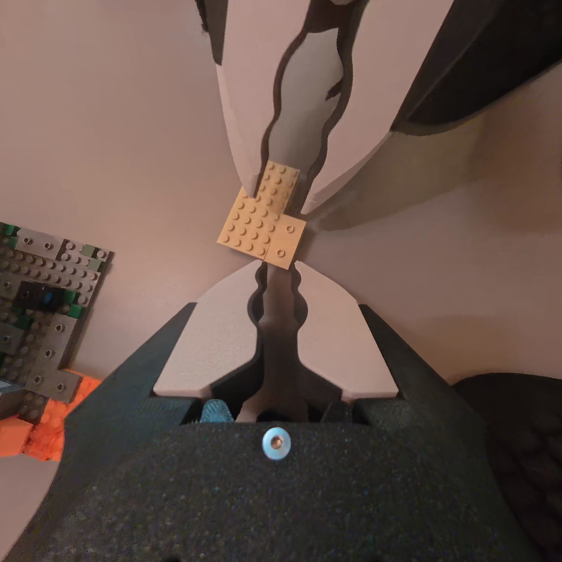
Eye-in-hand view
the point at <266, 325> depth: 0.151 m
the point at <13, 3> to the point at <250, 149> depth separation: 0.109 m
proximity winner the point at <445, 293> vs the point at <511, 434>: the point at <511, 434>
